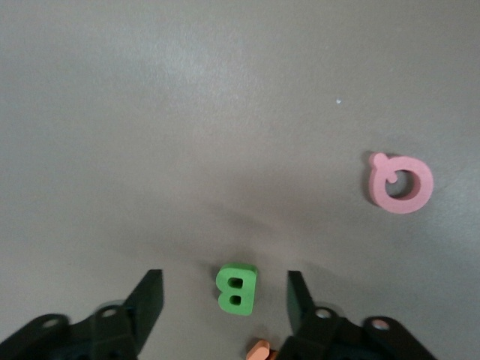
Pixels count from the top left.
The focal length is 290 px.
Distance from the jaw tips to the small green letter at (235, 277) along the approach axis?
2.4 cm.
